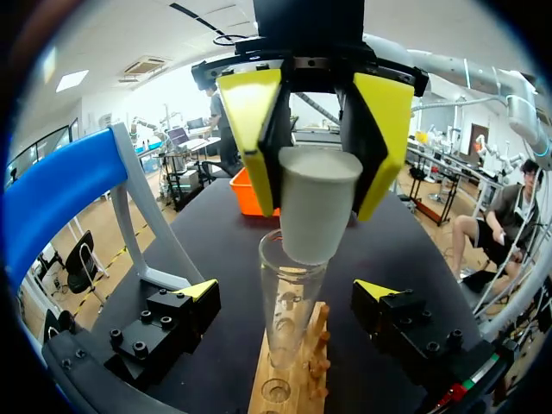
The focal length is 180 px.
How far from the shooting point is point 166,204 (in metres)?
2.163

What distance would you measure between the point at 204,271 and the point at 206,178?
2.480 metres

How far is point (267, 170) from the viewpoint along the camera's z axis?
2.70 inches

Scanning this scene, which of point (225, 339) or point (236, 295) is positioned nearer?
point (225, 339)

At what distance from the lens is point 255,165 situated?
68 mm

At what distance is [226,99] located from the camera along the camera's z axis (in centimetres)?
6.7

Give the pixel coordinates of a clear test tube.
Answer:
[292, 276]

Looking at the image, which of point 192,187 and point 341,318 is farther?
point 192,187

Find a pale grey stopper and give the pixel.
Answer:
[319, 203]

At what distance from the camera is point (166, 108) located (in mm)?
2058

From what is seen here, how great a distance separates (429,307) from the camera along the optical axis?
0.691 feet

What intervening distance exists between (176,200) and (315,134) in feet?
6.269

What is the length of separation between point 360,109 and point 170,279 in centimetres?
34.1

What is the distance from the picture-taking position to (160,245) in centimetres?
35.6

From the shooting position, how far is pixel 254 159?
0.218 ft

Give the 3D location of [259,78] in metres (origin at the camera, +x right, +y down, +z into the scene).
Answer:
(-0.012, -0.063, 0.066)

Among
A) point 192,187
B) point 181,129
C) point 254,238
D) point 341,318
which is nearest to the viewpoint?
point 341,318

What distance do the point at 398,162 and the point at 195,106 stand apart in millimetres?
6260

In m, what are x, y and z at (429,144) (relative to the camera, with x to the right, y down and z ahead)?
(3.270, -1.609, 2.926)
